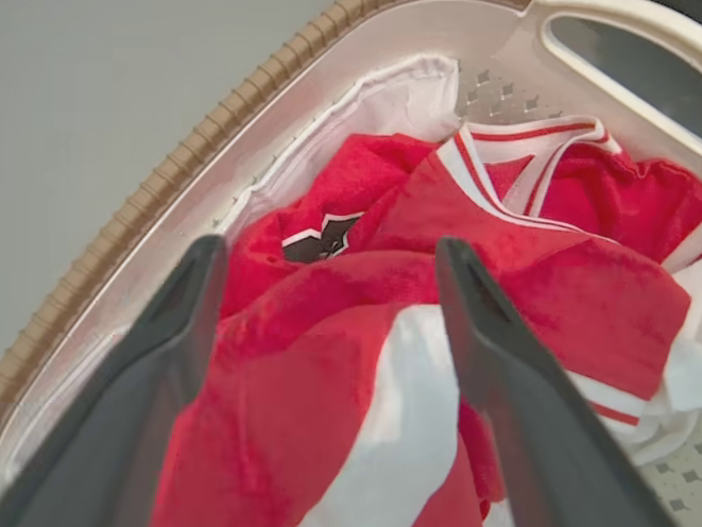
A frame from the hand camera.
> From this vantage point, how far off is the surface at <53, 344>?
About 17cm from the camera.
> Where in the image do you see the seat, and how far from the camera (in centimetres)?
I can't spot any seat.
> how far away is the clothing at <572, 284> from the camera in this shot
It's 21cm away.
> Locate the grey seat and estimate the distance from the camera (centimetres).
This image doesn't seem to have a grey seat in it.
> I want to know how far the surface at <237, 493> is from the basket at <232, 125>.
About 13cm, straight-line.
